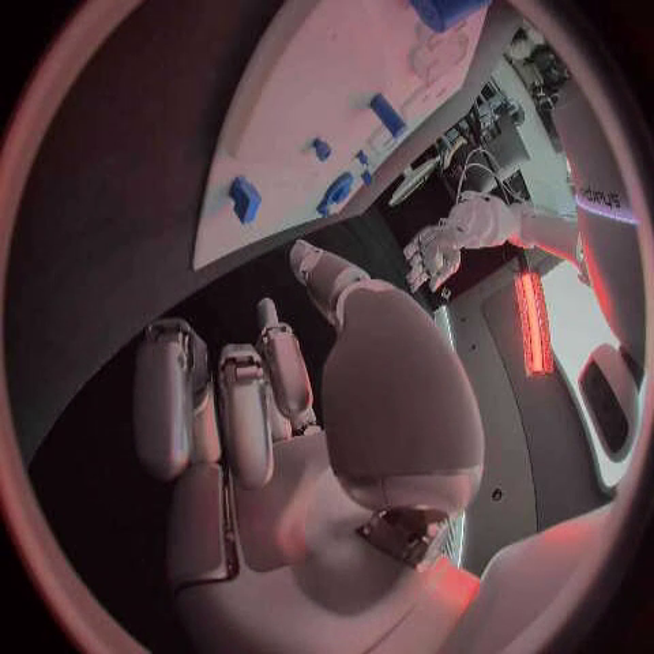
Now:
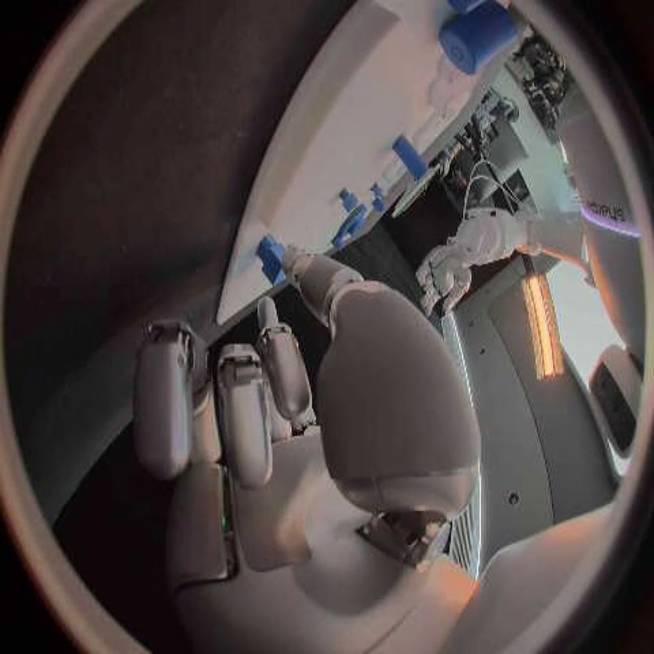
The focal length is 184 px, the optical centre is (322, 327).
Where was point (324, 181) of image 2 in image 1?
[293, 124]
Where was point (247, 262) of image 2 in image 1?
[219, 202]
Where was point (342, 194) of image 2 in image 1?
[316, 143]
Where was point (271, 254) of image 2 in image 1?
[242, 192]
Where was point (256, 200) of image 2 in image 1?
[226, 136]
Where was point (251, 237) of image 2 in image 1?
[221, 176]
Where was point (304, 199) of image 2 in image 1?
[272, 138]
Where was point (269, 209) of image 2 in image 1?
[236, 142]
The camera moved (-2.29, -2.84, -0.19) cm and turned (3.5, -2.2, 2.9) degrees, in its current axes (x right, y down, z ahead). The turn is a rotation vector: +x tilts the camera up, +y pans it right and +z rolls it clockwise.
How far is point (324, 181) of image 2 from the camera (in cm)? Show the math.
In image 1: (293, 124)
Lens distortion: too large to triangulate
Depth ≈ 10.4 cm
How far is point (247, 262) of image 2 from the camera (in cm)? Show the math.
In image 1: (219, 202)
Lens distortion: too large to triangulate
Depth ≈ 13.2 cm
